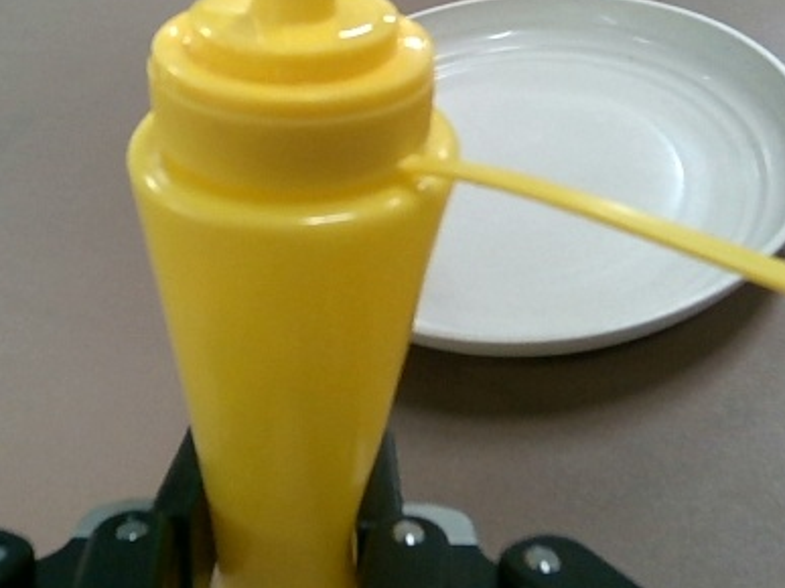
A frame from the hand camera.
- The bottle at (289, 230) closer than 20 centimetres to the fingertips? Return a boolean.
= True
